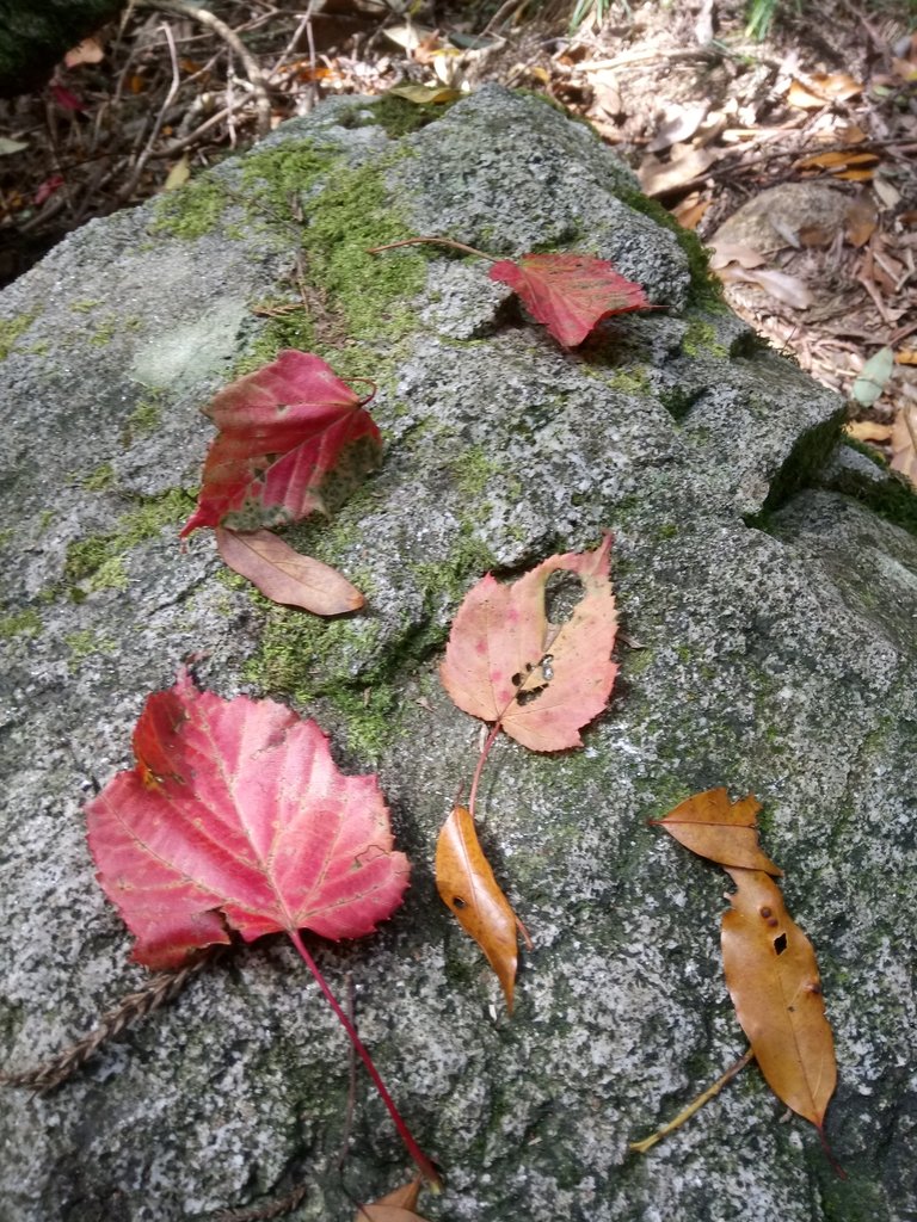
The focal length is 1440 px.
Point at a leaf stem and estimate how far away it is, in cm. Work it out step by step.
Location: (370, 1068)
Endpoints: (293, 929), (437, 1190)
Apparent size = √((437 − 293)² + (1190 − 929)²) = 298 px
Physical size ≈ 6.2 cm
Depth = focal length × physical size ÷ apparent size = 1440 × 6.2 ÷ 298 = 30.0 cm
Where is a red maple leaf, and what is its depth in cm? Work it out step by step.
Location: (244, 837)
Endpoints: (134, 734), (435, 1171)
Apparent size = √((435 − 134)² + (1171 − 734)²) = 531 px
Physical size ≈ 11.7 cm
Depth = focal length × physical size ÷ apparent size = 1440 × 11.7 ÷ 531 = 31.7 cm
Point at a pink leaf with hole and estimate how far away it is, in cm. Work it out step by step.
Location: (536, 654)
Endpoints: (492, 720), (609, 535)
Apparent size = √((609 − 492)² + (720 − 535)²) = 219 px
Physical size ≈ 5.4 cm
Depth = focal length × physical size ÷ apparent size = 1440 × 5.4 ÷ 219 = 35.5 cm
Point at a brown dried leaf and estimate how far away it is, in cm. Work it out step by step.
Location: (777, 997)
Endpoints: (742, 871), (819, 1128)
Apparent size = √((819 − 742)² + (1128 − 871)²) = 268 px
Physical size ≈ 5.9 cm
Depth = focal length × physical size ÷ apparent size = 1440 × 5.9 ÷ 268 = 31.7 cm
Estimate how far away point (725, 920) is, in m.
0.324
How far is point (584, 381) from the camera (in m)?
0.403
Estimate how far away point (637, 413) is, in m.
0.396
